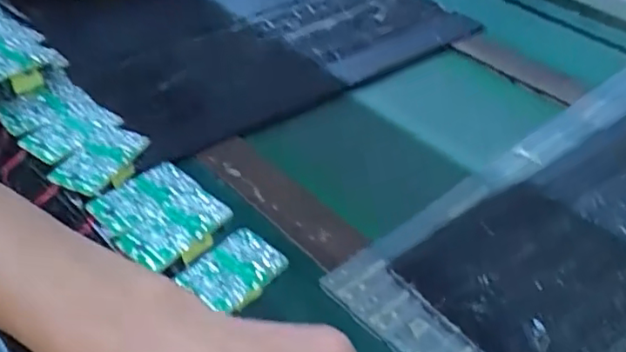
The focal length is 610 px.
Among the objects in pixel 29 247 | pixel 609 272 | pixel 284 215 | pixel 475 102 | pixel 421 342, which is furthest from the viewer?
pixel 475 102

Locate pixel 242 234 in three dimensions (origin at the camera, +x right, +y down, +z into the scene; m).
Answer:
(-0.043, 0.036, 0.371)

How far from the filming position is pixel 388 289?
0.437m

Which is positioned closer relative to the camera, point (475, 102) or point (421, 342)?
point (421, 342)

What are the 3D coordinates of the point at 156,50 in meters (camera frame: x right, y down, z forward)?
(-0.206, -0.165, 0.828)

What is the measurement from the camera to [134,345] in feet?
0.795

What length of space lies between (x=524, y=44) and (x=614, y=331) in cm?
44.5

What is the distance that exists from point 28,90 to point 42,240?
0.795 feet

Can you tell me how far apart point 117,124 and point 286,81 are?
14.21 inches

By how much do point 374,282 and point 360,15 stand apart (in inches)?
18.46

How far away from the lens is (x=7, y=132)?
46.2cm

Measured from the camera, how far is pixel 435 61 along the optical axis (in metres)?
0.701

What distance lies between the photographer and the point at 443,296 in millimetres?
423

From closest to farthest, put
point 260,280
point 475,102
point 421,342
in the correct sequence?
point 260,280 < point 421,342 < point 475,102

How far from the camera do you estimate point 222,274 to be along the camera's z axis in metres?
0.347

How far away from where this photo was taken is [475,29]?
0.747m

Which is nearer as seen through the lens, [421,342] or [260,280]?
[260,280]

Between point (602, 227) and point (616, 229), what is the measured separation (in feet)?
0.037

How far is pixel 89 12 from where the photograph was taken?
33.62 inches

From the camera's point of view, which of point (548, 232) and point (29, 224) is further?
point (548, 232)

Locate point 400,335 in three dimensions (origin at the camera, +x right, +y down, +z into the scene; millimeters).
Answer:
(60, 108, 403)

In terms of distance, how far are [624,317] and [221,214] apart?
11.39 inches

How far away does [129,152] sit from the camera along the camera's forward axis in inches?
17.22
